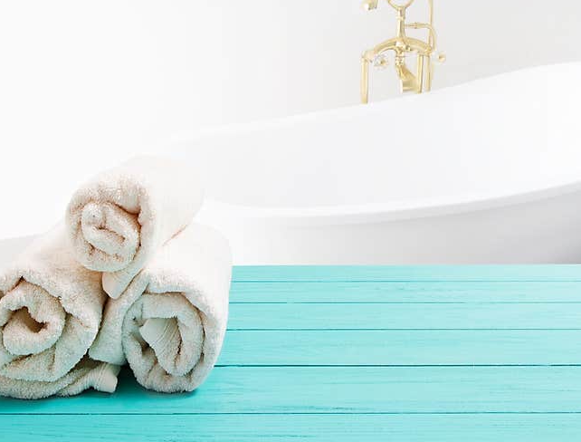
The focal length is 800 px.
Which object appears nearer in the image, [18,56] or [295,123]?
[295,123]

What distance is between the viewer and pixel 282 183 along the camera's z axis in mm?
2300

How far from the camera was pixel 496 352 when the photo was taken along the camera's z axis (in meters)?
0.77

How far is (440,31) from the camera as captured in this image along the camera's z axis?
2925mm

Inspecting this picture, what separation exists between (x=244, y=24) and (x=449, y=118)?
871 millimetres

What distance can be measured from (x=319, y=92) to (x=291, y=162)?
758mm

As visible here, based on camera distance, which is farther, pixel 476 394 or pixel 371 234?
pixel 371 234

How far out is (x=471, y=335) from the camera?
0.81m

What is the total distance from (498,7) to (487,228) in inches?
61.1

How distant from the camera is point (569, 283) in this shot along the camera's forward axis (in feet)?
3.12

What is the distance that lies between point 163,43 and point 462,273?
6.92ft

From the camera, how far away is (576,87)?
2.46m

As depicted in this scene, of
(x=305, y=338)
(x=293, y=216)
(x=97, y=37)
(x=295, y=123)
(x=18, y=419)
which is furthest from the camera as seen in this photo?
(x=97, y=37)

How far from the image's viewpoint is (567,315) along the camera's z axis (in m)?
0.85

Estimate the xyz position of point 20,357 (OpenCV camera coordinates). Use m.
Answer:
(-0.24, 0.12, 0.72)

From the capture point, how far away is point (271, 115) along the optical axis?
2990 mm

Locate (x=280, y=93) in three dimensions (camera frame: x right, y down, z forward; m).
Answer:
(-0.03, -0.47, 2.96)

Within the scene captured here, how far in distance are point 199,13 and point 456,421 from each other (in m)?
2.43

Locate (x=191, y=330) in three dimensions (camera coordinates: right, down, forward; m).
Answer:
(-0.09, 0.10, 0.72)

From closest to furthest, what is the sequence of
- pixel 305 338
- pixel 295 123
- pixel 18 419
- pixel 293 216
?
1. pixel 18 419
2. pixel 305 338
3. pixel 293 216
4. pixel 295 123

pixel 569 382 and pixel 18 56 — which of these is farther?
pixel 18 56

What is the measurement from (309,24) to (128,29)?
642 mm

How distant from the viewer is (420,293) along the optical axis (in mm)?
937
